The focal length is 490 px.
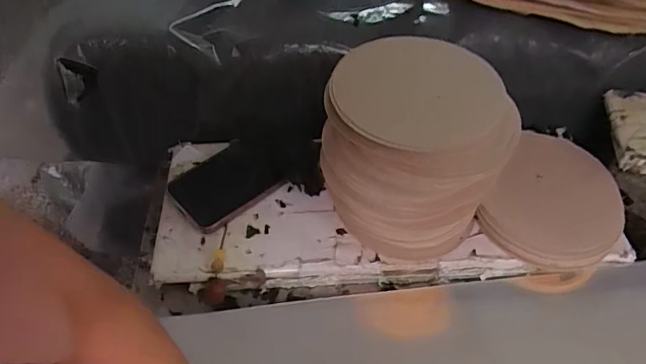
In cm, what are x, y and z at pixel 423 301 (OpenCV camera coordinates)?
(9.3, 11.0, 45.5)

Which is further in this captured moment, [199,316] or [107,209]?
[107,209]

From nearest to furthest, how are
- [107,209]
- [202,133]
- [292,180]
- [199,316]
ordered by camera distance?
[199,316], [292,180], [202,133], [107,209]

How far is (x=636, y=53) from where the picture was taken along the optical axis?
0.53 m

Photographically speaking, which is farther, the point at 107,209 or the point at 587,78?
the point at 107,209

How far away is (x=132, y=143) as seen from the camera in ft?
1.87

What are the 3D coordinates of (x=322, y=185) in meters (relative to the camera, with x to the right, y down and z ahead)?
(0.000, 0.004, 0.512)

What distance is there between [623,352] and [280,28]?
1.634 feet

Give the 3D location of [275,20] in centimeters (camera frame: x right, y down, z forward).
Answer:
(-5.7, -19.1, 58.5)

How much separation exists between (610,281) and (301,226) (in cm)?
29.8

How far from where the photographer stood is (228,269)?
45.4 cm

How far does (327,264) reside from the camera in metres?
0.46

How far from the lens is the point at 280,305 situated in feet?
1.46

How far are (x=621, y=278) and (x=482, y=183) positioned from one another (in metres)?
0.19

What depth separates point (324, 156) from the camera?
17.69 inches

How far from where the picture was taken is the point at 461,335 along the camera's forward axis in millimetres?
460

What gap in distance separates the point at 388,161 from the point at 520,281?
201 millimetres

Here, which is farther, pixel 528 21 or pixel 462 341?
pixel 528 21

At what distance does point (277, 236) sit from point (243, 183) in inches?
3.23

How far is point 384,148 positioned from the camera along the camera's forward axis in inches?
14.59

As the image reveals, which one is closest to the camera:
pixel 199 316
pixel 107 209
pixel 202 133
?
pixel 199 316

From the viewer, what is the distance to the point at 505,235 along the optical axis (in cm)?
45.3

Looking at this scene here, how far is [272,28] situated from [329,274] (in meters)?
0.32
